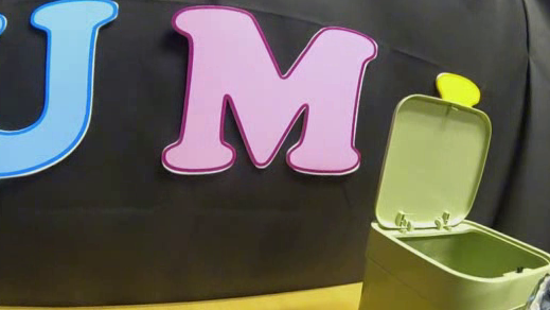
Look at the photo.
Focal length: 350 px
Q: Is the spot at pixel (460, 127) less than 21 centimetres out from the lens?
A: No.
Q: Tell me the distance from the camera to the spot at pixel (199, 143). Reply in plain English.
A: Around 50.8 centimetres.
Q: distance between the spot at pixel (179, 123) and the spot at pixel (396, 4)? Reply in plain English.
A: My estimate is 50.0 centimetres.
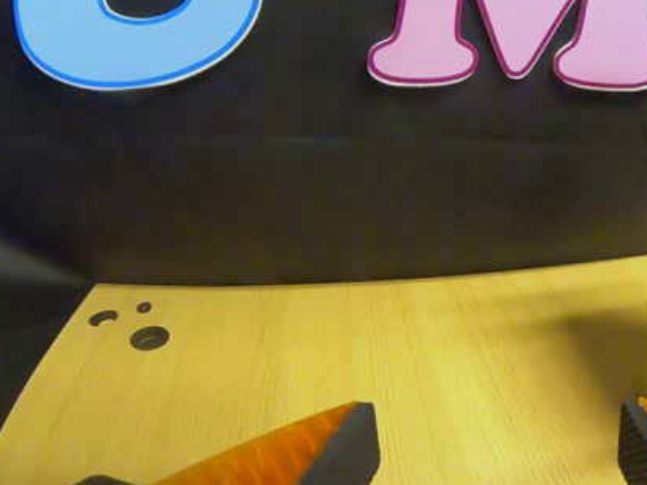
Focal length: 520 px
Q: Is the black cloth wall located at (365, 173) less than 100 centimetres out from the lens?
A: Yes.
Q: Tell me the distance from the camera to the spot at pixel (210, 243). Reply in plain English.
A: Around 63.1 centimetres.
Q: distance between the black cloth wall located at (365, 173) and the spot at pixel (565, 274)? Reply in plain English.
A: My estimate is 33.5 centimetres.
